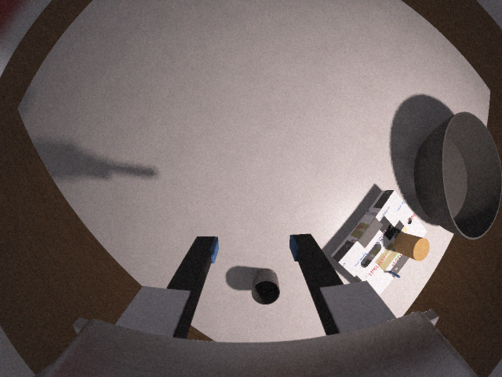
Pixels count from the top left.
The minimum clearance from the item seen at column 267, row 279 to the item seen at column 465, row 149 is 27.8 centimeters.
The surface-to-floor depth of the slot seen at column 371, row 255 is 1.5 centimeters.
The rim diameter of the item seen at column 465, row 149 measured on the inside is 21.5 centimeters.
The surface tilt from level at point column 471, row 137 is 78 deg.
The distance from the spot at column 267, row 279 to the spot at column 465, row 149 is 48.6 centimeters.
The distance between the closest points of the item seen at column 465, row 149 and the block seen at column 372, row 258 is 2.6 centimeters.
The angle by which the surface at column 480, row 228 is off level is 85 deg.
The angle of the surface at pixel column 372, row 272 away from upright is 90 deg.
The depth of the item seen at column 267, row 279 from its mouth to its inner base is 4.6 centimeters.
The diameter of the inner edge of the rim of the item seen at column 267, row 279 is 3.8 centimeters.
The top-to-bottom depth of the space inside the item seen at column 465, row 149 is 9.2 centimeters.
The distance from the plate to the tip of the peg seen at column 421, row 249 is 5.3 centimeters.
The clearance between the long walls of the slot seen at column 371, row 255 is 1.6 centimeters.
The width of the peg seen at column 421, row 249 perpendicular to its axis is 3.4 centimeters.
